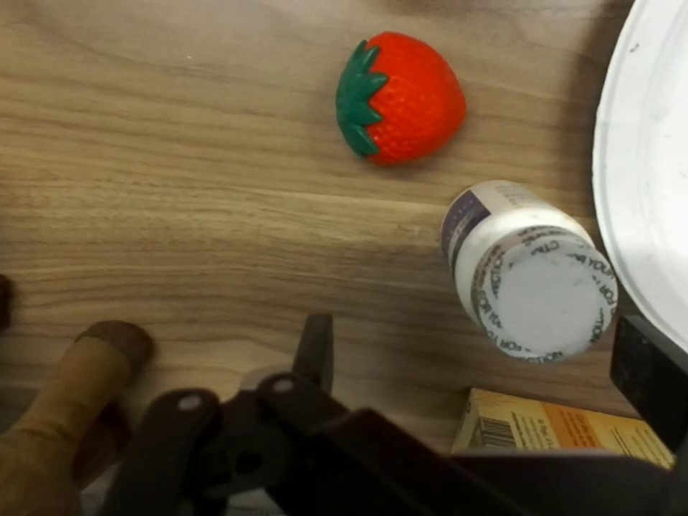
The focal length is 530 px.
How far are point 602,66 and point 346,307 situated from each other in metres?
0.147

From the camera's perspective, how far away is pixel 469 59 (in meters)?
0.207

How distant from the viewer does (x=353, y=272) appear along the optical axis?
0.782 ft

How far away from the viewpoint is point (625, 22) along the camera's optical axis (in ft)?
0.591

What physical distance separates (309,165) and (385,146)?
52 millimetres

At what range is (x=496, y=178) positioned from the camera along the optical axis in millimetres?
220

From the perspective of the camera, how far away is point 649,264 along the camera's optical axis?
0.206 metres

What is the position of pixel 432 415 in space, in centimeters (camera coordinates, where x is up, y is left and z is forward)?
(-7.8, -4.4, 25.6)

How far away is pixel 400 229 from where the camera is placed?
23.0 cm

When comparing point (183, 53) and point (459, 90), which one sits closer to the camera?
point (459, 90)

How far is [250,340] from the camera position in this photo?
0.253 metres

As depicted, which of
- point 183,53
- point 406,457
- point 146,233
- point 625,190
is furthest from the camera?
point 146,233

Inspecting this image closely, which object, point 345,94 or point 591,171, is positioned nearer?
point 345,94

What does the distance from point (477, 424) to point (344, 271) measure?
3.50 inches

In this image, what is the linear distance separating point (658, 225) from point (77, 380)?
0.246 m

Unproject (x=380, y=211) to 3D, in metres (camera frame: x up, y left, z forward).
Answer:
(0.020, -0.016, 0.229)

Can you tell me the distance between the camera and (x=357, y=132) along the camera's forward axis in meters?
0.183

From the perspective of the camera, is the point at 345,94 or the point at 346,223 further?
the point at 346,223

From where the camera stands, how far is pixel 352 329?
0.247 m

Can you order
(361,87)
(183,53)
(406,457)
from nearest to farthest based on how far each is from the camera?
(406,457), (361,87), (183,53)

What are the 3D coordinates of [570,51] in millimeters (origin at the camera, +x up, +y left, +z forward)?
(82, -89, 203)

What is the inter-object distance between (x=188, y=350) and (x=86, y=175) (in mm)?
91

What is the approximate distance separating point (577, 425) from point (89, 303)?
0.761 ft
